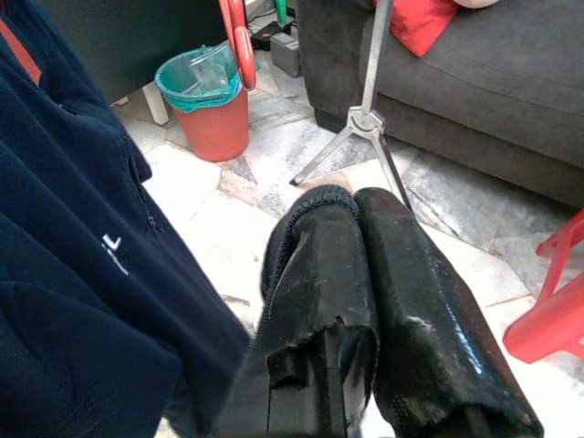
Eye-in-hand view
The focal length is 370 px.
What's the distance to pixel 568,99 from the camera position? around 71.2 centimetres
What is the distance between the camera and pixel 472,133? around 88.6 centimetres
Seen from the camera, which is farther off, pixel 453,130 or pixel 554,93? pixel 453,130
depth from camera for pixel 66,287 around 15.9 centimetres
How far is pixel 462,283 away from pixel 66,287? around 16.1 centimetres
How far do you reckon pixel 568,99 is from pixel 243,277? around 77.0 centimetres
